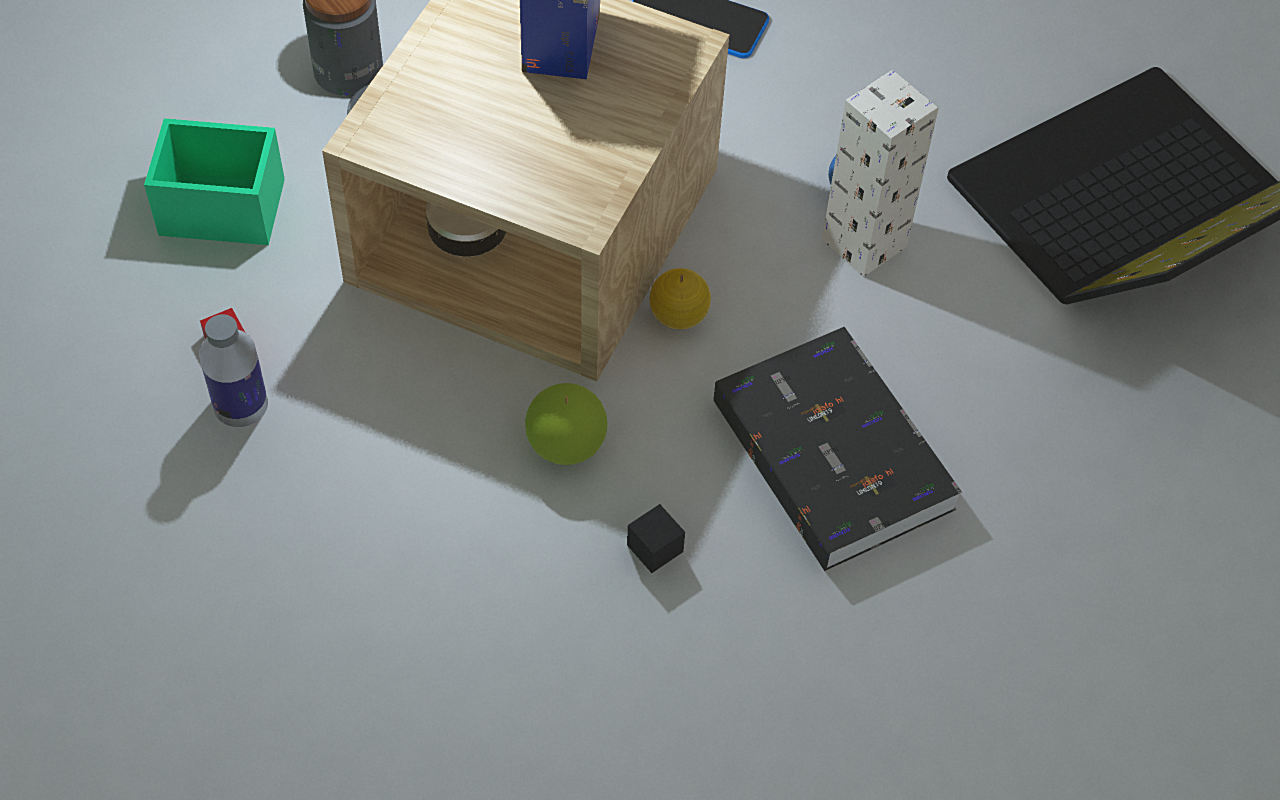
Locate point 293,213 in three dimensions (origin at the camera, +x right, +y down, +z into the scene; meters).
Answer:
(-0.374, -0.201, 2.114)

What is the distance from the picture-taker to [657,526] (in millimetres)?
1867

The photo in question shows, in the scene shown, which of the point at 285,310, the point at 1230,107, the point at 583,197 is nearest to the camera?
the point at 583,197

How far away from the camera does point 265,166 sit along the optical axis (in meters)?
2.042

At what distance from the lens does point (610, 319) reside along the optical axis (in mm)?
1962

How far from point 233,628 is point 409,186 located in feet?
1.477

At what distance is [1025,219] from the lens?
6.965 ft

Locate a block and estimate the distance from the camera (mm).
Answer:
(655, 538), 1860 mm

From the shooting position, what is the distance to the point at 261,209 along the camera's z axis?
2041mm

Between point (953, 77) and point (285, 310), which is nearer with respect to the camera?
point (285, 310)

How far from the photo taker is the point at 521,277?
205.3 cm

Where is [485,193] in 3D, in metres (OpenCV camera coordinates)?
(-0.147, -0.197, 1.867)

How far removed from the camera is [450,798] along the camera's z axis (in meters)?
1.751

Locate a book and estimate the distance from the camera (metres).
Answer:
[836,447], 1.927 metres

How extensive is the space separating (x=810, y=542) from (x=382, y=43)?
80.3 cm

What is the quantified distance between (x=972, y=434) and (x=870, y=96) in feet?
1.165

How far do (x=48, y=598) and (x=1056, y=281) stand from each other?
107.3 centimetres

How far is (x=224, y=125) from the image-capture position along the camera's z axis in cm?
207.0
